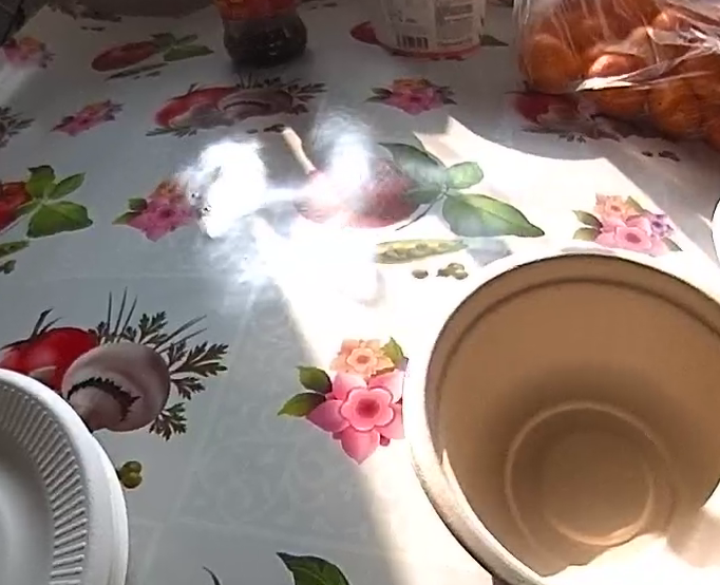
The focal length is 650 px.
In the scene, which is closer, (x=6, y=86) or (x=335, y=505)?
(x=335, y=505)

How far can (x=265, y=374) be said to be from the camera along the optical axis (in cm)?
25.8

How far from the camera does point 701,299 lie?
8.10 inches

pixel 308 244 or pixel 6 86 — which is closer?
pixel 308 244

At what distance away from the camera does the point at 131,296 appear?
0.303 m

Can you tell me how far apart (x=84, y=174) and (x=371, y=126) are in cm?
18.7

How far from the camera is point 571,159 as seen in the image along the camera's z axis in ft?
1.189

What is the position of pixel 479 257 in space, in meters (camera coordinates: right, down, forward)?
(0.057, -0.018, 0.303)

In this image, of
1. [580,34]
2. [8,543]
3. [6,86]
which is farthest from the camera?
[6,86]

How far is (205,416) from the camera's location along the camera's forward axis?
24.5cm

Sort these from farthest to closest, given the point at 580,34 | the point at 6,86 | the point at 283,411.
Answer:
the point at 6,86 > the point at 580,34 > the point at 283,411

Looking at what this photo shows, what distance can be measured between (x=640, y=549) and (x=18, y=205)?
0.399 meters

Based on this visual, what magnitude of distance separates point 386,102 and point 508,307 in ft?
0.800

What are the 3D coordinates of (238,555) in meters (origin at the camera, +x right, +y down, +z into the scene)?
(-0.039, 0.087, 0.201)

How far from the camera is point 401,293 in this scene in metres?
0.288

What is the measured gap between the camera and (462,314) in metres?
0.209

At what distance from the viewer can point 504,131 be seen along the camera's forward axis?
0.389m

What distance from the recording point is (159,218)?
0.348 m

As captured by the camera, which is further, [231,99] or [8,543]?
[231,99]

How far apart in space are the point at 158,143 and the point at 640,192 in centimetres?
29.9

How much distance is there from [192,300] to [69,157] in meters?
0.204

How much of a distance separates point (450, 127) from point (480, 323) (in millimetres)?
213

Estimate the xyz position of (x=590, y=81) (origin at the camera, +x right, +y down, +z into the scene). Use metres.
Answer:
(0.153, -0.139, 0.385)
